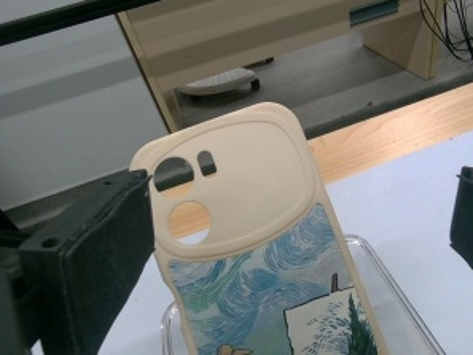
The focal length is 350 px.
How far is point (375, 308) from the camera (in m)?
0.215
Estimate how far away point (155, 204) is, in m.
0.151
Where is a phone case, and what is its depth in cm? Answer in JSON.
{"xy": [265, 284], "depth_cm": 15.0}
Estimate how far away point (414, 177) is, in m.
0.292
